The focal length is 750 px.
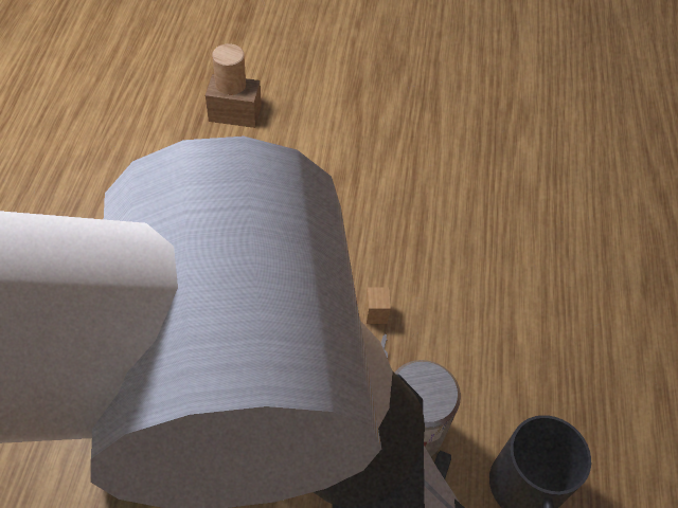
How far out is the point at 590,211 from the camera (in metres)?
1.05

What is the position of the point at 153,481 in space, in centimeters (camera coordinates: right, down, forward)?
(-7.1, 8.7, 28.8)

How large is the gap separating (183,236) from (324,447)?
0.311 ft

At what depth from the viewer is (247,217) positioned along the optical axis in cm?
28.5

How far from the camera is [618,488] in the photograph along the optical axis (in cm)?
82.8

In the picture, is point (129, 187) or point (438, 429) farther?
point (438, 429)

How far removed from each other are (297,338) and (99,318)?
0.222 feet

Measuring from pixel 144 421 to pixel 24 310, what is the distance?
0.05 meters

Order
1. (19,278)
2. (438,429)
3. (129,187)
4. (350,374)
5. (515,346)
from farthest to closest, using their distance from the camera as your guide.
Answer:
(515,346) → (438,429) → (129,187) → (350,374) → (19,278)

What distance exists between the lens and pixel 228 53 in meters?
1.03

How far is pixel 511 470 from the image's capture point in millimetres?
749

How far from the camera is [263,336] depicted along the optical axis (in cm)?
25.8

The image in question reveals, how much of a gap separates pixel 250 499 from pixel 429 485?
0.527 feet

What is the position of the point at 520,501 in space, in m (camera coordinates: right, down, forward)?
(0.185, 0.252, 0.766)

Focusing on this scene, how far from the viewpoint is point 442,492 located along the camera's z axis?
1.532ft

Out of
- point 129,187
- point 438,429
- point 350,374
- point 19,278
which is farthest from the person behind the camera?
point 438,429

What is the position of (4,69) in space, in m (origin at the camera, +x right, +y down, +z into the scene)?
(-0.509, -0.281, 1.143)

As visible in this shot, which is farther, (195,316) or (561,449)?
(561,449)

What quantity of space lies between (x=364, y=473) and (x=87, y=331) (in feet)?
0.53

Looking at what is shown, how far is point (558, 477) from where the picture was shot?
0.83m

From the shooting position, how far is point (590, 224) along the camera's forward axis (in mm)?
1035

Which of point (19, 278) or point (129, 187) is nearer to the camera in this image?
point (19, 278)

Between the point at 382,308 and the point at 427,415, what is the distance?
0.18 metres
